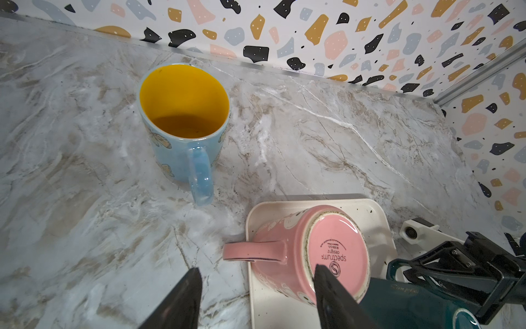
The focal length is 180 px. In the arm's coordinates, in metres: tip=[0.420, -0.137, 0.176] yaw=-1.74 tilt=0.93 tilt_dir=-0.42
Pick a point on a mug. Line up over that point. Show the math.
Mug: pixel (183, 104)
Going straight down, the gripper lands at: (217, 269)
Error right in the image ≈ -0.065 m
Error up in the image ≈ 0.178 m
Image right, in the arm's axes = (cos(yaw), sin(yaw)) = (cos(-1.74), sin(-1.74)) = (-0.168, -0.986)
Image up, in the arm's axes = (-sin(yaw), cos(yaw)) = (0.986, -0.168)
Move = error right · image right + error up · image up = -0.065 · (-0.168, -0.986) + 0.178 · (0.986, -0.168) = (0.186, 0.034) m
Target = tip + move = (0.420, -0.137) + (0.186, 0.034) = (0.606, -0.103) m
Length of the move = √(0.186² + 0.034²) = 0.189 m
Lined up before the move (within 0.02 m)? 0.189 ≥ 0.02, so no
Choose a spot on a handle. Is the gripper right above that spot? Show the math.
Handle: pixel (200, 173)
Going straight down, the gripper lands at: (217, 269)
Error right in the image ≈ -0.035 m
Error up in the image ≈ 0.078 m
Image right, in the arm's axes = (cos(yaw), sin(yaw)) = (cos(-1.74), sin(-1.74)) = (-0.168, -0.986)
Image up, in the arm's axes = (-sin(yaw), cos(yaw)) = (0.986, -0.168)
Move = error right · image right + error up · image up = -0.035 · (-0.168, -0.986) + 0.078 · (0.986, -0.168) = (0.083, 0.021) m
Target = tip + move = (0.420, -0.137) + (0.083, 0.021) = (0.503, -0.116) m
Length of the move = √(0.083² + 0.021²) = 0.086 m
Lined up (within 0.02 m)? 0.086 ≥ 0.02, so no
